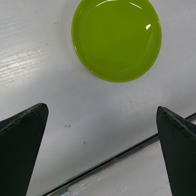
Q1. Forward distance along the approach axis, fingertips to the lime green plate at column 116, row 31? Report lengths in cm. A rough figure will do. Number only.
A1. 19

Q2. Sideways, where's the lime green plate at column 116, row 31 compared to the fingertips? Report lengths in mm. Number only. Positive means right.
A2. +17

